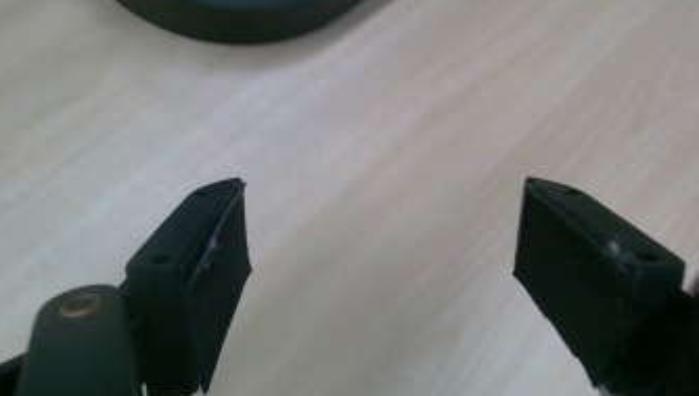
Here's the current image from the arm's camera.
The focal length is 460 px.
Prompt: How much is the distance from the spot at pixel (3, 61) to the spot at pixel (145, 143)? Measure in centimetres. No need to be exact.
Response: approximately 6 cm

Prompt: depth of the spot at pixel (3, 61)
Measure in centimetres. No need to be exact.
Response: approximately 17 cm

Prompt: In this picture, how far from the camera is the spot at pixel (534, 350)? Measure in centimetres. No need to be exact.
Response: approximately 20 cm

Prompt: How far back from the lens is the spot at pixel (258, 179)? Measure in centimetres. No need to be exact.
Response: approximately 18 cm

Prompt: Give me the depth of the spot at pixel (145, 143). Measure in centimetres. No need to be exact.
Response: approximately 18 cm

Prompt: what is distance of the spot at pixel (149, 332) to the camera
Measure in centimetres. No need to be exact.
Response: approximately 7 cm

